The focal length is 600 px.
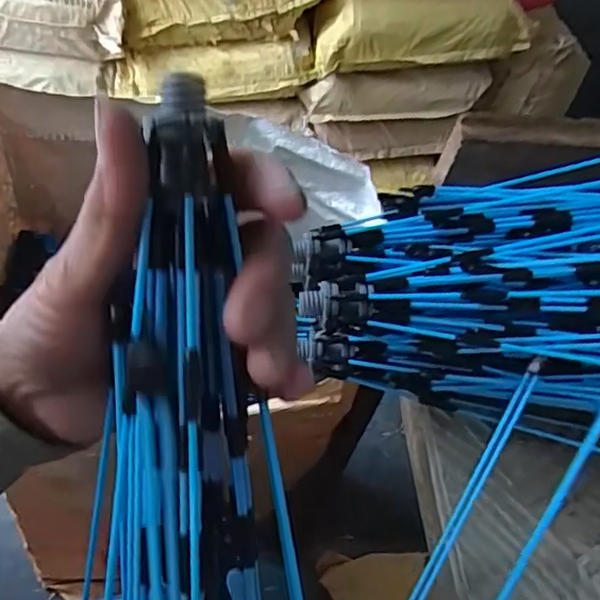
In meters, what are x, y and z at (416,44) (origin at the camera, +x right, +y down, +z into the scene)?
(0.220, -0.493, 1.293)

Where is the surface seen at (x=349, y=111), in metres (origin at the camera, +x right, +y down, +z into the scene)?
(0.095, -0.389, 1.352)

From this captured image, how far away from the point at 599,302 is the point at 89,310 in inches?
9.89

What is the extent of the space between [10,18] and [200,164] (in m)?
1.172

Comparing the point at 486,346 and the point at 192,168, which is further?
the point at 486,346

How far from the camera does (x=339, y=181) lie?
2.055 ft

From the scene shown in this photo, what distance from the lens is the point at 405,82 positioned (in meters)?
1.341

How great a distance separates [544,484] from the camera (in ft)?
1.134

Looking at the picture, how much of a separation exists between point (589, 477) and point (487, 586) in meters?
0.098

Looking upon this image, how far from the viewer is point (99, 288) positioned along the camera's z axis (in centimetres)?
18.0

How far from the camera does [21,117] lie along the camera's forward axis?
571mm

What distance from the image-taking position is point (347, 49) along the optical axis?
126.0 centimetres

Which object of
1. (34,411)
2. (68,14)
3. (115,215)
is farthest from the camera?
(68,14)

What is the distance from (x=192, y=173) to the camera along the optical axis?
6.80 inches

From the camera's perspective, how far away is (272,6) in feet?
3.984

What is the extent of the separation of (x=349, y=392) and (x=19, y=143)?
41.3 centimetres

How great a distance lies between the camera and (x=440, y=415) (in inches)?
13.97

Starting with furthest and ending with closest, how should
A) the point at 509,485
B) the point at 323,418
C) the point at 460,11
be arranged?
the point at 460,11
the point at 323,418
the point at 509,485

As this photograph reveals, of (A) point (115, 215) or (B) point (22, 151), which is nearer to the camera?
(A) point (115, 215)

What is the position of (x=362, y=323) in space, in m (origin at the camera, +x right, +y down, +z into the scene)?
(0.030, 0.014, 0.312)

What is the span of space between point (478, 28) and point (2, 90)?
1.022 meters

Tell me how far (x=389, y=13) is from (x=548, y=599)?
1175 mm
